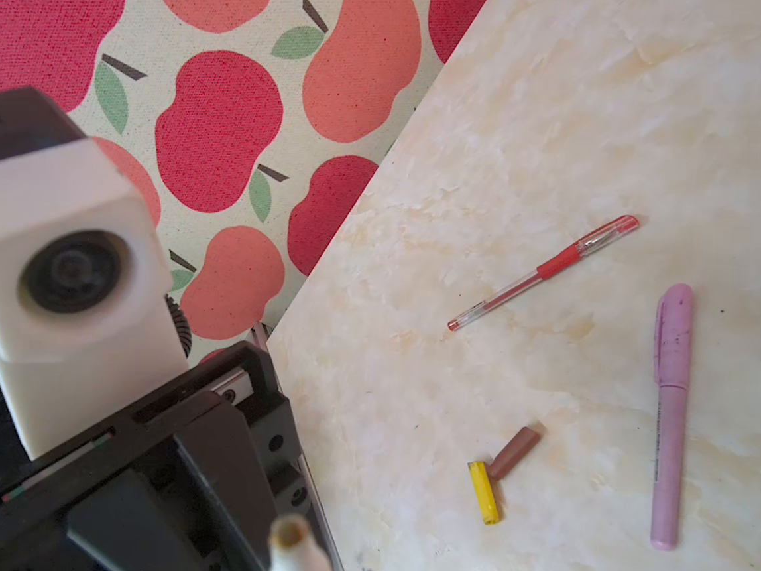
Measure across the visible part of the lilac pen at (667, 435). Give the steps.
Physical size ≈ 13.7 cm
Edges: (661, 549), (676, 284)
Size in pixels = √((676 - 661)² + (549 - 284)²) = 265 px
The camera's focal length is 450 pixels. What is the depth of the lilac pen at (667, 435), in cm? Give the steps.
Distance from the camera = focal length · physical size / size in pixels = 450 · 13.7 / 265 = 23.3 cm
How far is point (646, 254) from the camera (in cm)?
28.9
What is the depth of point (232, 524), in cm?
11.5
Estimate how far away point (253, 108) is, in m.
0.564
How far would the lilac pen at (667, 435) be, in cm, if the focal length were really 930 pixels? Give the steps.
Distance from the camera = focal length · physical size / size in pixels = 930 · 13.7 / 265 = 48.1 cm
